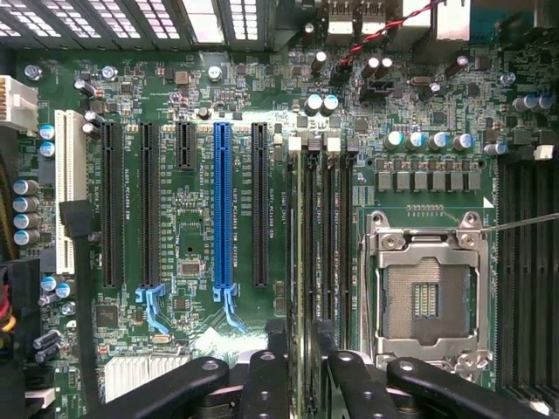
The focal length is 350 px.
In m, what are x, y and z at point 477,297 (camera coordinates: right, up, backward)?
(0.115, -0.048, -0.197)

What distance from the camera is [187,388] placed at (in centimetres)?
8.3

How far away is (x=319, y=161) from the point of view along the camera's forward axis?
0.191 m

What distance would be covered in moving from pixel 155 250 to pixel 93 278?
3.9 centimetres

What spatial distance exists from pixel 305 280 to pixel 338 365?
98mm

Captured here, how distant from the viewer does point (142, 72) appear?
0.192 m

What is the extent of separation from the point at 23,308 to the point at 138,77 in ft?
0.450

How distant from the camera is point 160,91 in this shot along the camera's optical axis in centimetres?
19.3

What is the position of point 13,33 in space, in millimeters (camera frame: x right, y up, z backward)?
(-135, 92, -174)

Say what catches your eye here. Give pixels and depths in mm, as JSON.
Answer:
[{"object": "silver processor socket", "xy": [426, 296], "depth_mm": 198}, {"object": "ram", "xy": [301, 261], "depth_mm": 195}]

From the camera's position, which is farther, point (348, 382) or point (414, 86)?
point (414, 86)

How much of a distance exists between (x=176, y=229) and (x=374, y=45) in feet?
0.502

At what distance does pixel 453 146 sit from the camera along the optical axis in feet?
0.649

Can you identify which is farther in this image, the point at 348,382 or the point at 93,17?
the point at 93,17

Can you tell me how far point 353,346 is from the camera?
197 millimetres

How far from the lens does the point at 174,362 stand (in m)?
0.189

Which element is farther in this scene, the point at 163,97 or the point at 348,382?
the point at 163,97

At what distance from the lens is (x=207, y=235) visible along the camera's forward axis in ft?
0.639
